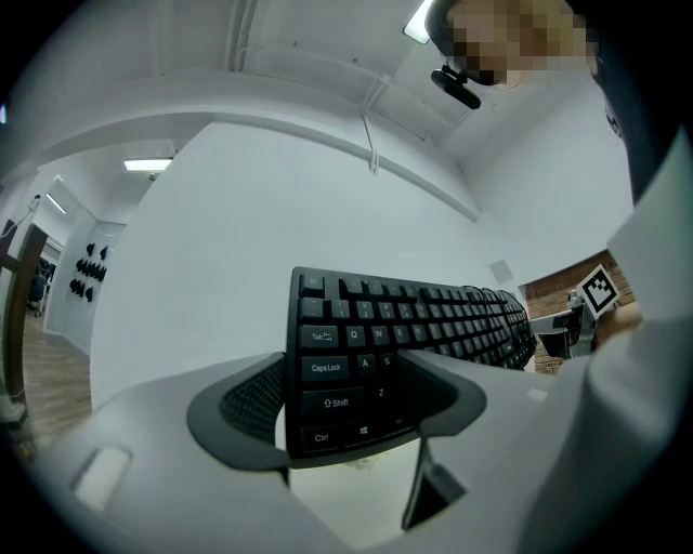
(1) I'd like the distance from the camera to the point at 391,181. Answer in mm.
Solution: 945
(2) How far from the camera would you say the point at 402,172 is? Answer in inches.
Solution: 39.8
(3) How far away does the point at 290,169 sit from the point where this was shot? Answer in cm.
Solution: 65.6
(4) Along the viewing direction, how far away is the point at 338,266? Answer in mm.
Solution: 584
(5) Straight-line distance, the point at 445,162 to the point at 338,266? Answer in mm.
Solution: 2076
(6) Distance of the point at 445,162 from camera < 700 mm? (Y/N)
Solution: N
